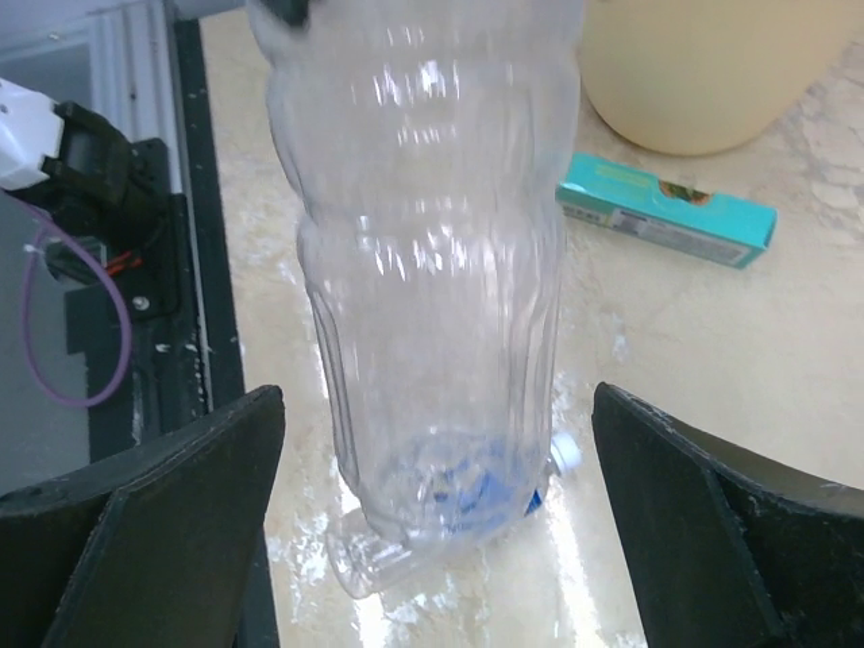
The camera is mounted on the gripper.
Would a gripper entering from the left border of the photo reach the teal box near x=721, y=228 sooner than one entering from the right border?
no
Scanning the camera image from right to left, does the white cap near x=564, y=451 show up later than the gripper?
no
